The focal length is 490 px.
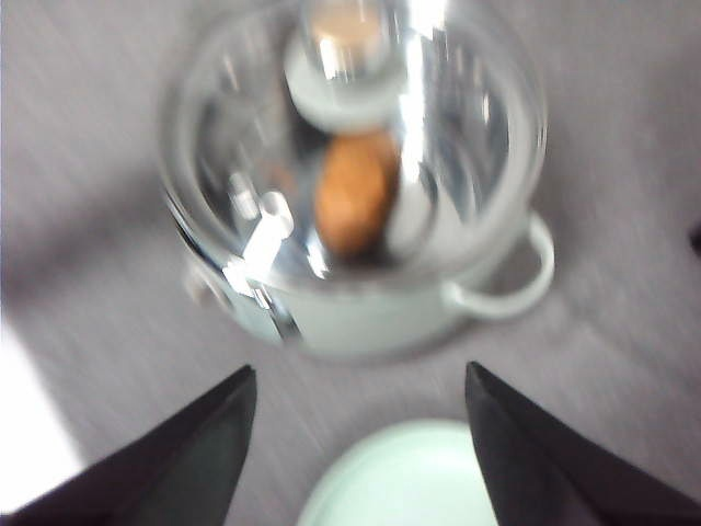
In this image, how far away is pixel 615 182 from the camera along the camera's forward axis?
17.89 inches

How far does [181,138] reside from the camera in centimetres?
32.1

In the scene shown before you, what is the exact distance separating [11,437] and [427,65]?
0.41 metres

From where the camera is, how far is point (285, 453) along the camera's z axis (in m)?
0.36

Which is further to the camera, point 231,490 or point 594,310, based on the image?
point 594,310

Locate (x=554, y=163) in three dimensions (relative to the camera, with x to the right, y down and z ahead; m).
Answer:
(0.182, -0.092, 0.465)

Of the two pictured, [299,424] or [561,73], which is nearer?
[299,424]

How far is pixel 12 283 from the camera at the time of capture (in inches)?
16.66

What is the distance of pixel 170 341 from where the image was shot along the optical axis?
0.40m

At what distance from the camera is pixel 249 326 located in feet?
1.09

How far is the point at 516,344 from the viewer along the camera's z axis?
0.39m

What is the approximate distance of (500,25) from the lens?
1.077ft

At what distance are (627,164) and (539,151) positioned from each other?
218 millimetres

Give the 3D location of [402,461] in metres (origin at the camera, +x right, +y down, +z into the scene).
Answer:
(0.029, 0.139, 0.344)

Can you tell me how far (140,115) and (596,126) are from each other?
1.474 feet

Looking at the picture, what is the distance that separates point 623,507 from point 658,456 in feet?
1.15

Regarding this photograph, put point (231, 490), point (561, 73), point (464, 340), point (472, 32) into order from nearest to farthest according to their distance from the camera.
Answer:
point (231, 490), point (472, 32), point (464, 340), point (561, 73)

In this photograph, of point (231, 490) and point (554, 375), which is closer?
point (231, 490)

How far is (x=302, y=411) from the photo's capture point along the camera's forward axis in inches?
14.67

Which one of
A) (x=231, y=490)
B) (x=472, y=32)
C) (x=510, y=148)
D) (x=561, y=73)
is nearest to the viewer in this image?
(x=231, y=490)

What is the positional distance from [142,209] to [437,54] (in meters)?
0.29

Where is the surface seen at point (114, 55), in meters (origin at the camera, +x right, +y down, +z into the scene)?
(-0.263, -0.221, 0.534)

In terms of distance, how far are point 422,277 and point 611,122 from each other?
0.33 m
